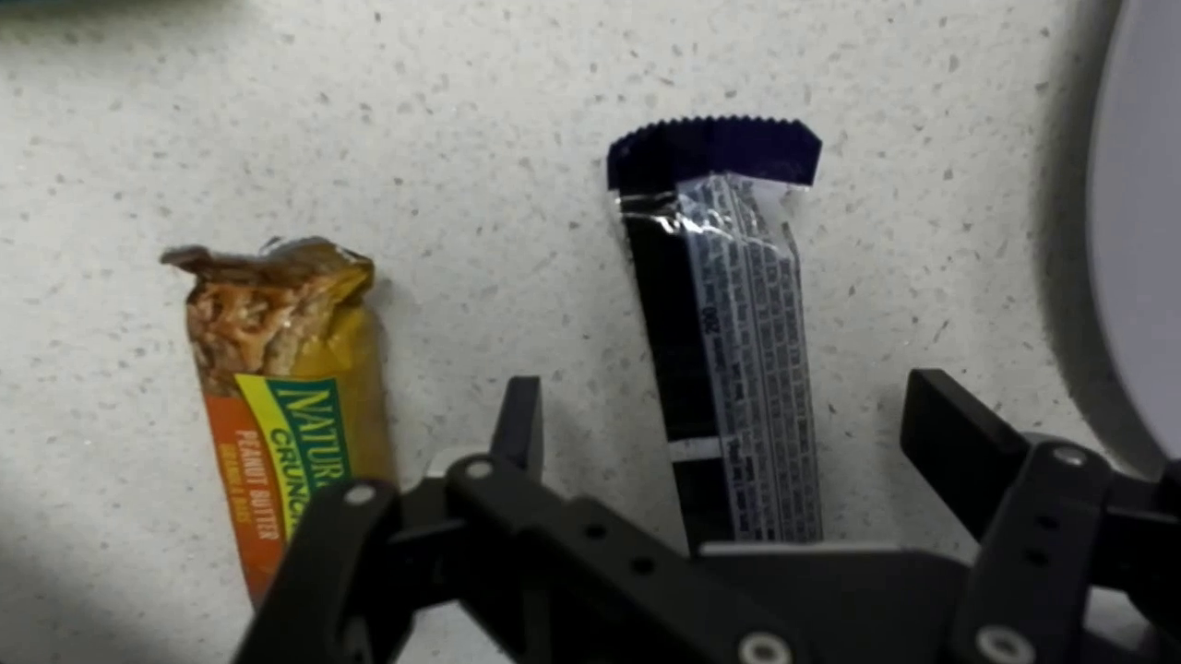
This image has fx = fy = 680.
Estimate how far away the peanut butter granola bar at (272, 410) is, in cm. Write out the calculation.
Physical size ≈ 4.3 cm
Edge pixels: (211, 427), (380, 382)
Size in the image = sqrt((380 - 211)^2 + (427 - 382)^2) = 175 px
Depth = focal length * physical size / size in the image = 680 * 4.3 / 175 = 16.7 cm
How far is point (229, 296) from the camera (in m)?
0.16
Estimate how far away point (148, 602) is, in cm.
21.9
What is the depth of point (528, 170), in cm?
16.4
